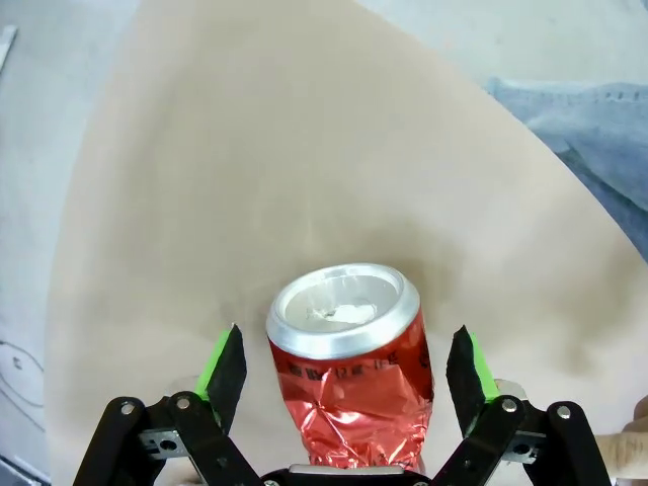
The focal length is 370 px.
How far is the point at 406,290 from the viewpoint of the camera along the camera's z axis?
0.403ft

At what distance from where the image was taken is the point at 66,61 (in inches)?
4.12

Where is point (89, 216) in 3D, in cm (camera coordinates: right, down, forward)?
(-9.6, -1.3, 12.6)

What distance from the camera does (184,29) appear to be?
104 mm

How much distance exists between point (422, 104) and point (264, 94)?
55 mm

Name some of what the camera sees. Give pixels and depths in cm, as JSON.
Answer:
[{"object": "crushed red can", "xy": [354, 395], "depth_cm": 11.5}]

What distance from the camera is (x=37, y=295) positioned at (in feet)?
0.46

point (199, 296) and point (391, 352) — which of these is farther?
point (199, 296)

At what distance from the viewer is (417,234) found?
0.14 meters

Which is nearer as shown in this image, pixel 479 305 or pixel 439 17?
pixel 439 17

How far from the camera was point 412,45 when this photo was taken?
0.369ft

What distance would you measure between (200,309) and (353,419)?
2.97 inches

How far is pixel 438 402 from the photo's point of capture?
0.18 meters

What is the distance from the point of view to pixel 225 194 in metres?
0.13

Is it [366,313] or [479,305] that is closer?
[366,313]

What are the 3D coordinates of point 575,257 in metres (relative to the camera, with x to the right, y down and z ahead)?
(0.121, 0.005, 0.152)

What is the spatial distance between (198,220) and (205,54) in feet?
0.20

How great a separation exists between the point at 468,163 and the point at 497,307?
70 millimetres
